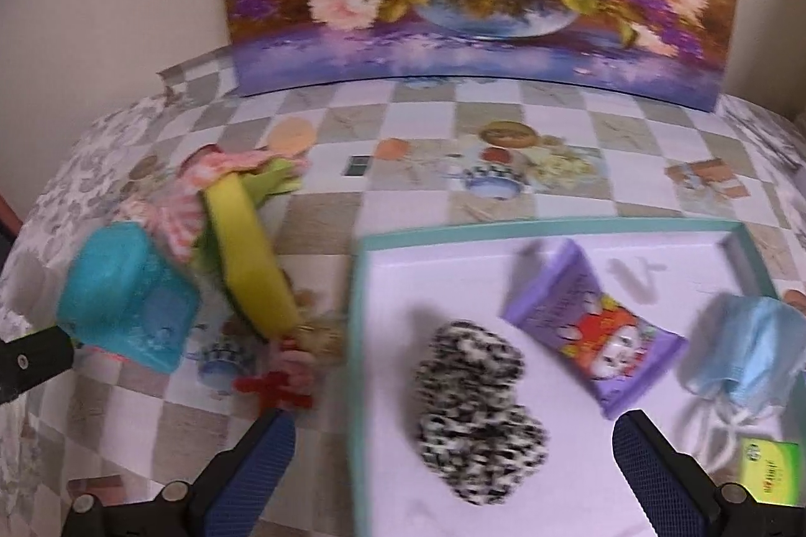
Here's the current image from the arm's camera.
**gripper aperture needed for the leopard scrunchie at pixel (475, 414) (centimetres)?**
Side to side, the width of the leopard scrunchie at pixel (475, 414) is about 5.4 centimetres.

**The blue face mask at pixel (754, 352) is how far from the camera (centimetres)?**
Relative to the camera, the blue face mask at pixel (754, 352) sits at a depth of 18.4 centimetres.

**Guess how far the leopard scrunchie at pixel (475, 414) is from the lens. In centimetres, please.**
The leopard scrunchie at pixel (475, 414) is at a depth of 18.3 centimetres.

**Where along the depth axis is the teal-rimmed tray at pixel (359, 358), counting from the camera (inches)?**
Seen from the camera, the teal-rimmed tray at pixel (359, 358) lies at a depth of 7.9 inches.

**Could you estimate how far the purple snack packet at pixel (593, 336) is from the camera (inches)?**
The range from the camera to the purple snack packet at pixel (593, 336) is 7.6 inches.

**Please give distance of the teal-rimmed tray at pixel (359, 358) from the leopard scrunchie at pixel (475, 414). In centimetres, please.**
The distance from the teal-rimmed tray at pixel (359, 358) to the leopard scrunchie at pixel (475, 414) is 6.9 centimetres.

